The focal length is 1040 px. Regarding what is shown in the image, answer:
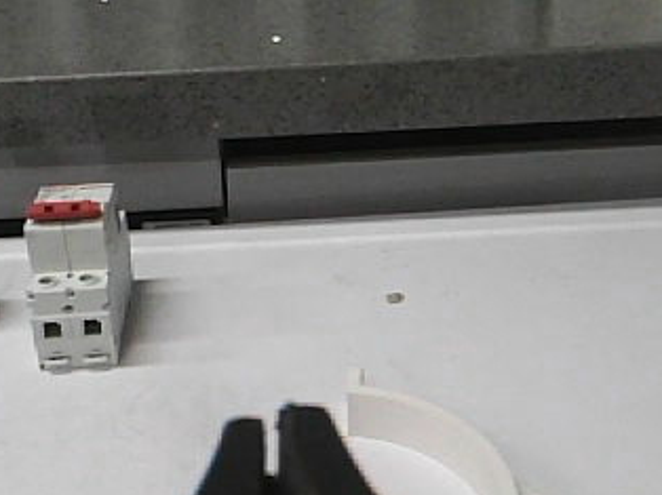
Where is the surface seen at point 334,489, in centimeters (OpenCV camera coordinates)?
(0.0, 2.2, 9.5)

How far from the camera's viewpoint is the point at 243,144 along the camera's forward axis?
0.569 m

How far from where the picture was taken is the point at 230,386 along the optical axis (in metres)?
0.452

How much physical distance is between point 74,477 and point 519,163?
0.304m

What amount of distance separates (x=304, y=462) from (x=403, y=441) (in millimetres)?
317

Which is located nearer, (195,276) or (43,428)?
(43,428)

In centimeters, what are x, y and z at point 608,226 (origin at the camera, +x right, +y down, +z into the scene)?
(14.8, -1.2, 56.9)

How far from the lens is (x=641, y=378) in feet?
1.477

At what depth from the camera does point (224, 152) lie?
1.863ft

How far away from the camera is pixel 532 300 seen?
1.663 feet

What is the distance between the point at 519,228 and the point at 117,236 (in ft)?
0.729

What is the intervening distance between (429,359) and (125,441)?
138 mm

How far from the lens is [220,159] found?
56.2cm

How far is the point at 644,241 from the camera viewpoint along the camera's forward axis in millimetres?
553

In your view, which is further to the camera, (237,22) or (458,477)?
(237,22)

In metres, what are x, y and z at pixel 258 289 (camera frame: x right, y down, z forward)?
(-0.037, 0.021, 0.522)

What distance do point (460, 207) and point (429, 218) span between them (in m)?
0.021

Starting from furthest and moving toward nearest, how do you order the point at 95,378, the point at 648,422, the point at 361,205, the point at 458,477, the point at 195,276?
the point at 361,205 > the point at 195,276 > the point at 95,378 > the point at 648,422 > the point at 458,477

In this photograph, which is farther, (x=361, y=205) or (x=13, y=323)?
(x=361, y=205)

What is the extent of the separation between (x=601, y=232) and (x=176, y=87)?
239 millimetres

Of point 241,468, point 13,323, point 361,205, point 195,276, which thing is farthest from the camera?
point 361,205

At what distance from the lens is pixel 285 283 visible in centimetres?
52.8

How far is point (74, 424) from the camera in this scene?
0.430 meters
